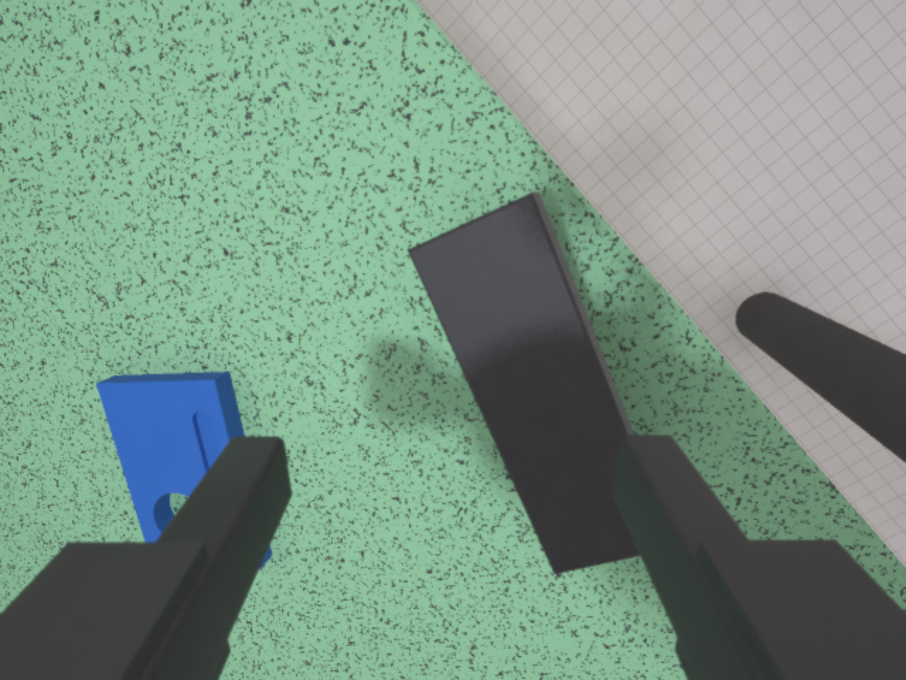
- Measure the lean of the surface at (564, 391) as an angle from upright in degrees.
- ~90 degrees
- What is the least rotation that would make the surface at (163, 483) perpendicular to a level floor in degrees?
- ~90 degrees
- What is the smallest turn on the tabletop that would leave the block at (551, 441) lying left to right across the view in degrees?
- ~66 degrees
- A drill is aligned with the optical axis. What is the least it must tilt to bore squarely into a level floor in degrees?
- ~20 degrees
